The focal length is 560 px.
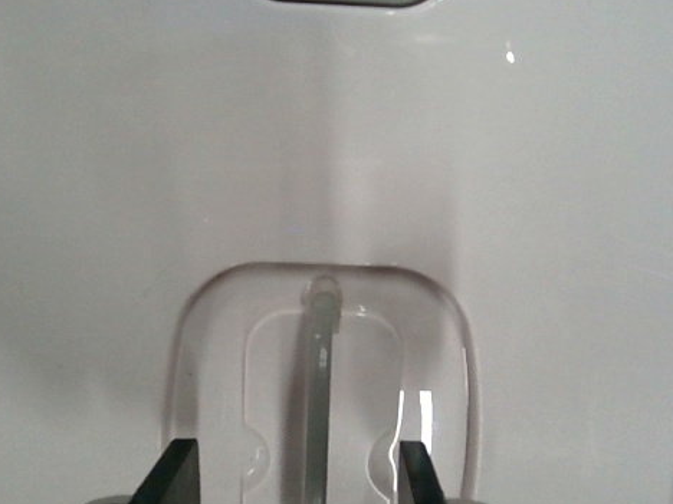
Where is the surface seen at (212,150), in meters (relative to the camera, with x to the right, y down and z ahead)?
(-0.035, -0.029, 0.158)

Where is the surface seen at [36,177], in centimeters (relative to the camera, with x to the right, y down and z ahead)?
(-8.5, -2.1, 15.7)

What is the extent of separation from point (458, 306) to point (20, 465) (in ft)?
0.466

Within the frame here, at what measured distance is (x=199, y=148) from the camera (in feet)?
0.518

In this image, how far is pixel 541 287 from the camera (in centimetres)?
16.7

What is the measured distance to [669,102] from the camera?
16.3cm

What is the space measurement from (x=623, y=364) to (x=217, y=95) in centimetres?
14.5

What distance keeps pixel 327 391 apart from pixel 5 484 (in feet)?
0.340

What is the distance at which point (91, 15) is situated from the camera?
0.501 ft

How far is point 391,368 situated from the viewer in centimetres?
16.8

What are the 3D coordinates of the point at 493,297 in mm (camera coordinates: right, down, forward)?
(47, 14, 167)

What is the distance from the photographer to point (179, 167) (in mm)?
158

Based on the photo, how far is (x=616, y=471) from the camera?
17.4 centimetres

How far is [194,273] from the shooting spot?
162 mm

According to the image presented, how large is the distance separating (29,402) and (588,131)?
184mm

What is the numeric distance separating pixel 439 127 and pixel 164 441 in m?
0.124

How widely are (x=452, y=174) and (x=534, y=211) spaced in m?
0.027

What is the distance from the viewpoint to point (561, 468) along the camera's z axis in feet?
0.568
